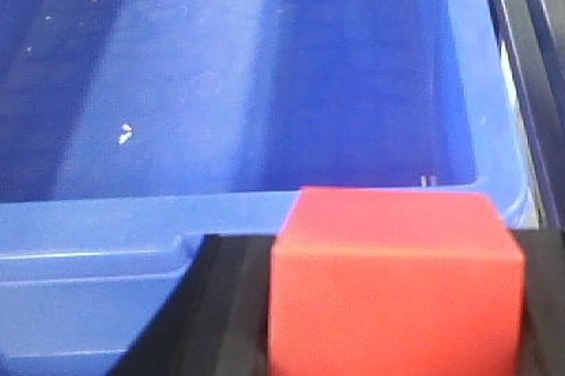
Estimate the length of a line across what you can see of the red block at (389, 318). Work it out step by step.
Real size ≈ 3.2 cm
Endpoints: (270, 318), (519, 318)
Size in pixels = 519 − 270 = 249 px
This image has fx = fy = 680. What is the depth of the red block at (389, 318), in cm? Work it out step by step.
Depth = focal length × real size / size in pixels = 680 × 3.2 / 249 = 8.7 cm
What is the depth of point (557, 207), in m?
0.446
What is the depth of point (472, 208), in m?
0.104
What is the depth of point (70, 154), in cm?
47.2
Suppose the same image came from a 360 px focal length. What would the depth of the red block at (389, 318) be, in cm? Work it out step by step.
Depth = focal length × real size / size in pixels = 360 × 3.2 / 249 = 4.6 cm
